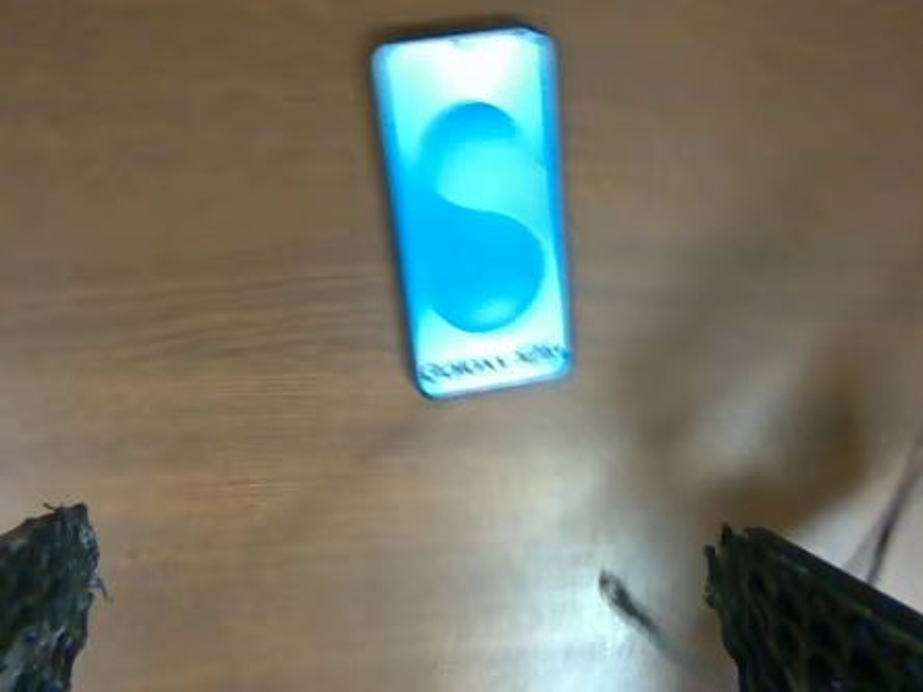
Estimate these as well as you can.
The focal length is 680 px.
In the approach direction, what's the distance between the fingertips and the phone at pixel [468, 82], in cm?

23.1

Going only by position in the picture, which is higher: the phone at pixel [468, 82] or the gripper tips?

The phone at pixel [468, 82]

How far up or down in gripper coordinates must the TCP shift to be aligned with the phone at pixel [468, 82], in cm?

3.7 up

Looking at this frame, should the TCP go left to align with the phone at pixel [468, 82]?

No

